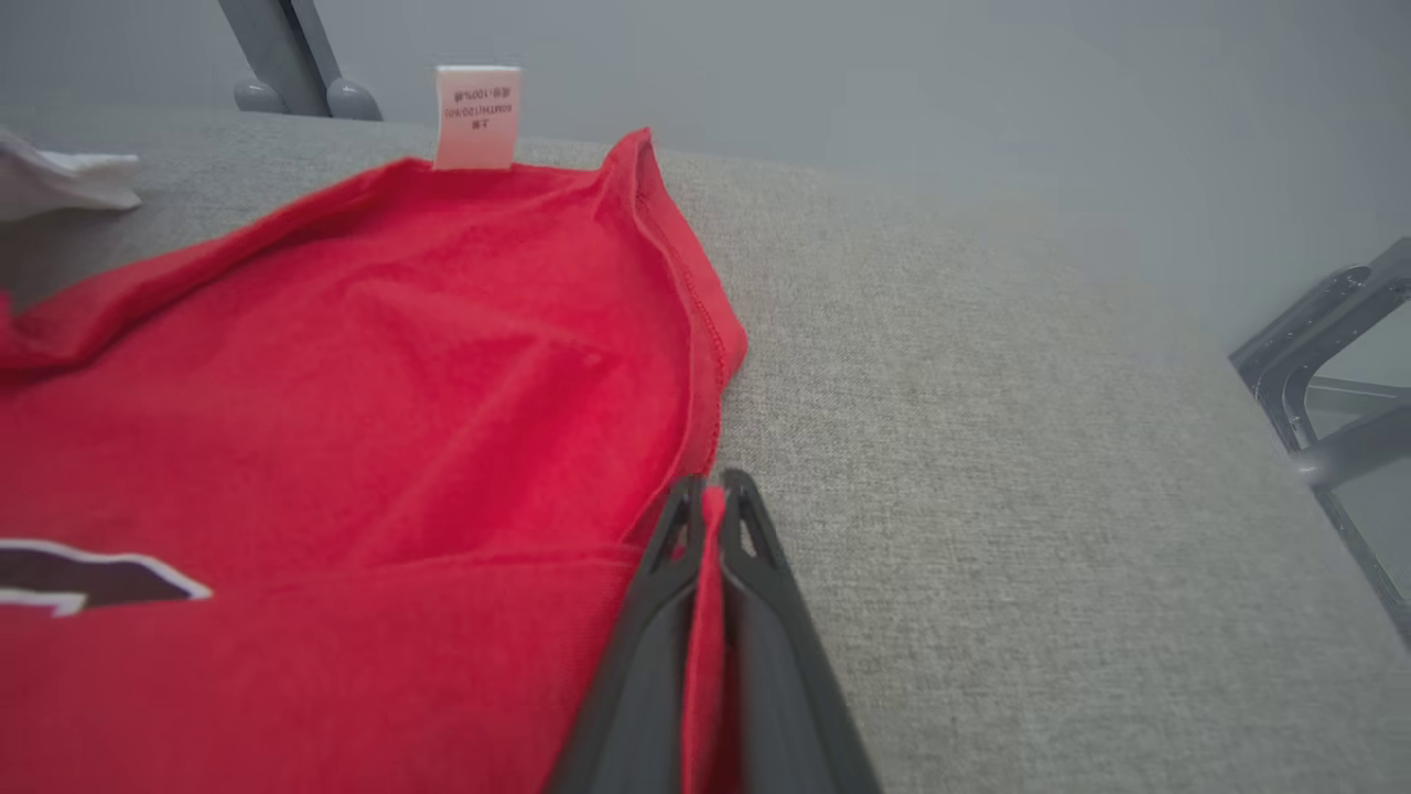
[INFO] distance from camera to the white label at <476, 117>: 151 mm
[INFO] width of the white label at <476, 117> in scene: 22 mm
